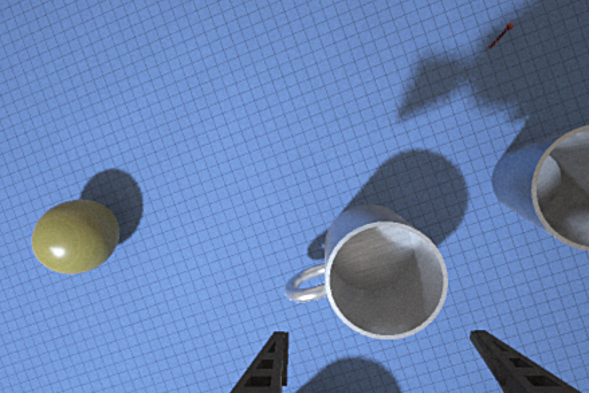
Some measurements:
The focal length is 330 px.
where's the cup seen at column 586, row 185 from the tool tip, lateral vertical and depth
right by 0.197 m, up by 0.025 m, forward by 0.136 m
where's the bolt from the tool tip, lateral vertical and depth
right by 0.145 m, up by 0.151 m, forward by 0.192 m
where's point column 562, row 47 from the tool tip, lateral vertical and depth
right by 0.193 m, up by 0.134 m, forward by 0.188 m
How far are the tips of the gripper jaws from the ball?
0.251 m
